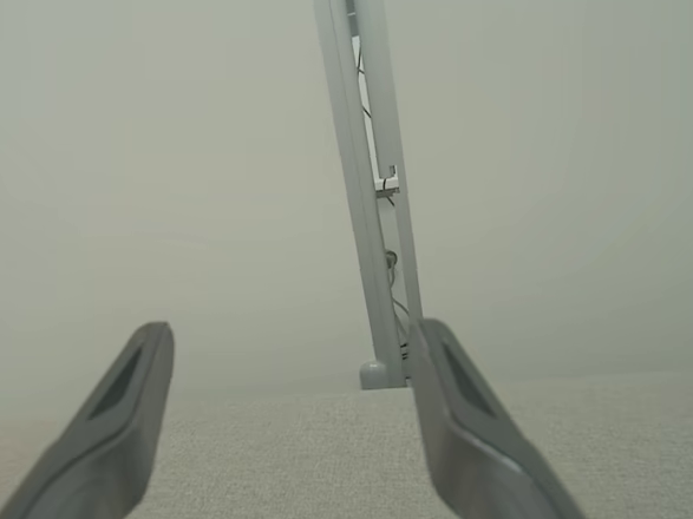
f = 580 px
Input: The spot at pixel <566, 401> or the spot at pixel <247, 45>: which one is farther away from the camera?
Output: the spot at pixel <247, 45>
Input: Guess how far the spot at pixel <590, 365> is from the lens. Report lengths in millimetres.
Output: 764 mm
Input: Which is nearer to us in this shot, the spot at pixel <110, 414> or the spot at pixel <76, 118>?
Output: the spot at pixel <110, 414>
